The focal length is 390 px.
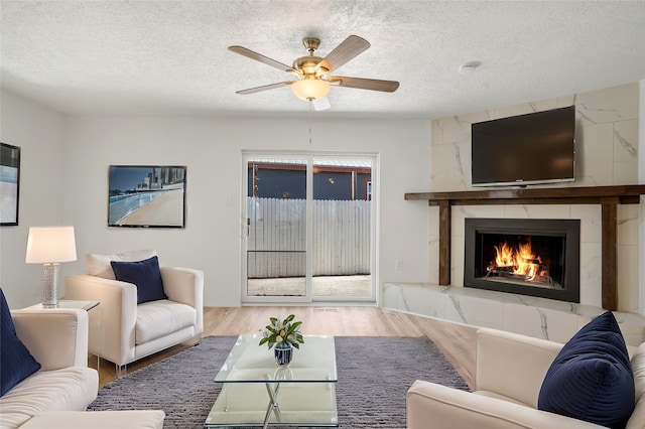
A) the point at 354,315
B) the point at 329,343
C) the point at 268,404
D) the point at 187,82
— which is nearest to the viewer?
the point at 268,404

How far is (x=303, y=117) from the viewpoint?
4844mm

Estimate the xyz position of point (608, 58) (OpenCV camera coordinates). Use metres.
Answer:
(2.21, -1.21, 3.00)

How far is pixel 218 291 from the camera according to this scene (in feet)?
16.0

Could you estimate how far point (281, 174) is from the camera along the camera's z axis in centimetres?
505

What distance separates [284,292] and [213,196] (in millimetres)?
1534

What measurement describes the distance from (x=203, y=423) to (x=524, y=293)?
3.49m

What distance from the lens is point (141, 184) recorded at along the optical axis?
16.0ft

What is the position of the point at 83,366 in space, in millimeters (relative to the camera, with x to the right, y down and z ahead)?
(-1285, 815, 2082)

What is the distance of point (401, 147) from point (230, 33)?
2830 millimetres

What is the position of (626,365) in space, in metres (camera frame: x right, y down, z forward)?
(0.97, 0.48, 1.23)

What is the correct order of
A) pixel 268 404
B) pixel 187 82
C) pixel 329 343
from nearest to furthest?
pixel 268 404
pixel 329 343
pixel 187 82

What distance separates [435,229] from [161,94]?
3.50 m

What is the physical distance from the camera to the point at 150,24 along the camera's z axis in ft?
8.34

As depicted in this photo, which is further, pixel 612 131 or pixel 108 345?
pixel 612 131

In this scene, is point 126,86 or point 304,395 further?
point 126,86

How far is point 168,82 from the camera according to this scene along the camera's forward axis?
3.61m

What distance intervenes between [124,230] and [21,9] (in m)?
2.98

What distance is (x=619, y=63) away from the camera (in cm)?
311

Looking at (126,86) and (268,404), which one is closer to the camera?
(268,404)

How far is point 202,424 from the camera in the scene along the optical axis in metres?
2.12

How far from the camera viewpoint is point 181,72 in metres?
3.36

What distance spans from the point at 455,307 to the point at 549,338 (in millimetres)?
913
